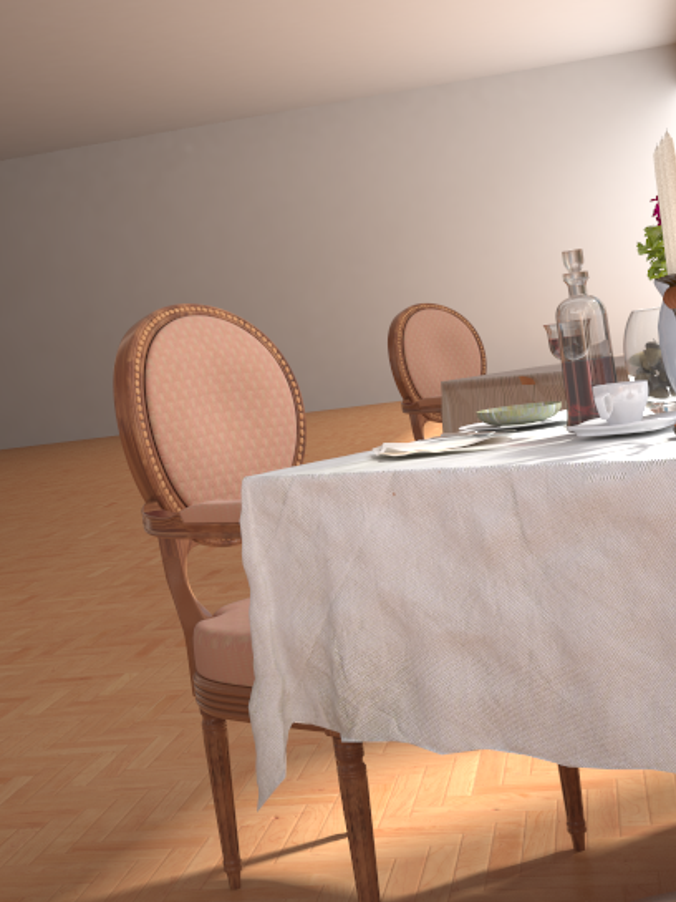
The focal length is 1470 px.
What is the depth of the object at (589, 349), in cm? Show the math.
Endpoints: (567, 250), (594, 418)
True size ≈ 20.9 cm
Apparent size = √((594 − 567)² + (418 − 250)²) = 170 px
Distance from the camera = focal length × true size / apparent size = 1470 × 20.9 / 170 = 180.7 cm
